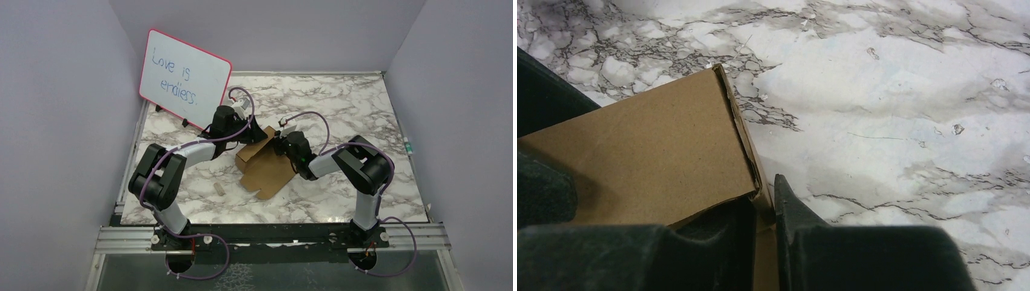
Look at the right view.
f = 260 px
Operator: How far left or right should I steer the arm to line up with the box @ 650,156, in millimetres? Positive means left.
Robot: 34
